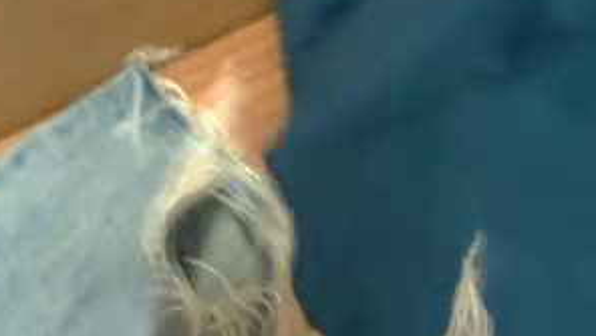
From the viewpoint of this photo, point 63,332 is 28.3 cm away.
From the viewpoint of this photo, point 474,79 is 31.2 cm away.
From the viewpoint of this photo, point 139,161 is 31.1 cm away.
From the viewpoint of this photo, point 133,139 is 31.4 cm away.
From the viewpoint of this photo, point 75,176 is 30.7 cm away.
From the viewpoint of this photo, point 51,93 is 30.5 cm away.
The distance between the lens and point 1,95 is 28.6 cm.
